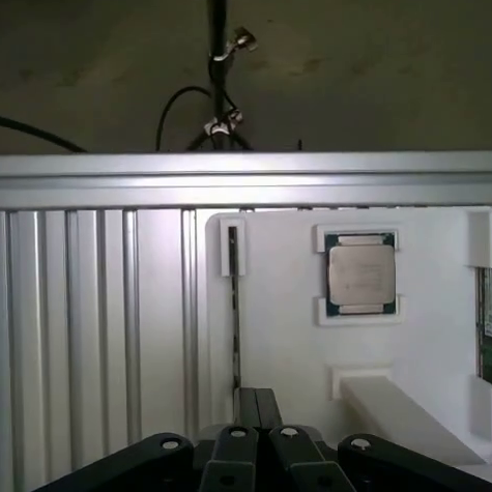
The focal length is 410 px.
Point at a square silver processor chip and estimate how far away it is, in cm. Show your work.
Location: (363, 269)
Edge pixels: (328, 276), (395, 276)
Size in the image = 395 − 328 = 67 px
Physical size ≈ 4.2 cm
Depth = focal length × physical size ÷ size in the image = 410 × 4.2 ÷ 67 = 25.7 cm
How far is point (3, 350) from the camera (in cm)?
27.5
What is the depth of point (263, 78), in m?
1.150
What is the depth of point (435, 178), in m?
0.281
